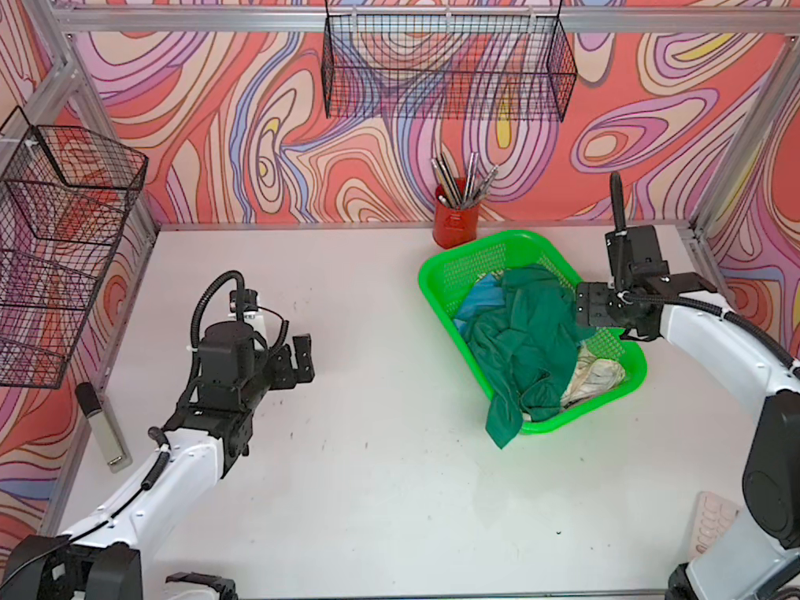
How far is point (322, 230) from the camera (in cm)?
127.6
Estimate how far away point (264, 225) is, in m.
1.274
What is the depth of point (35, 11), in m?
0.885
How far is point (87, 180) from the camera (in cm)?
102.1
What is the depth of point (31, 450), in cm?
87.0
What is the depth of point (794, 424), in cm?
47.0
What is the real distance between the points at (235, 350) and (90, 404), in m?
0.412
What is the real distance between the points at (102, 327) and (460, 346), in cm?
67.8
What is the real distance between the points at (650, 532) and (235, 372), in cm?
63.4
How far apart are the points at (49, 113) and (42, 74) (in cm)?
10.1
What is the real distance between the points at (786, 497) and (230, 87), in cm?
100.2
